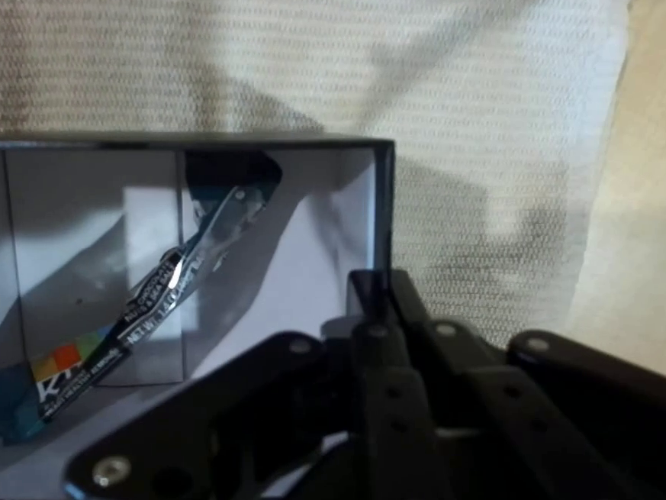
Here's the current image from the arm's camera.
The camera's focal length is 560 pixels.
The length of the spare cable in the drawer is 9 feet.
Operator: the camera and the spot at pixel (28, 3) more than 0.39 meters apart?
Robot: No.
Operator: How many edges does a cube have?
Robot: A cube has 12 edges.
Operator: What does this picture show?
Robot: A dark robot gripper is at the edge of an open, dark-rimmed box with a shiny wrapped bar inside, on a pale textured cloth.
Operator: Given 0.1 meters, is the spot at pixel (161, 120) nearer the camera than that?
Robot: No.
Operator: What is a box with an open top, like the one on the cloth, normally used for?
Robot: Holding or storing things
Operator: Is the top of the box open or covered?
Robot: The top of the box is open.
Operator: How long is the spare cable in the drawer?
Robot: The spare cable is 9 feet long.
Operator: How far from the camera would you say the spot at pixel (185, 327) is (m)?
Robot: About 0.269 meters.
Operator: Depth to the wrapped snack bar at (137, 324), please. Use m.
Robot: About 0.201 meters.
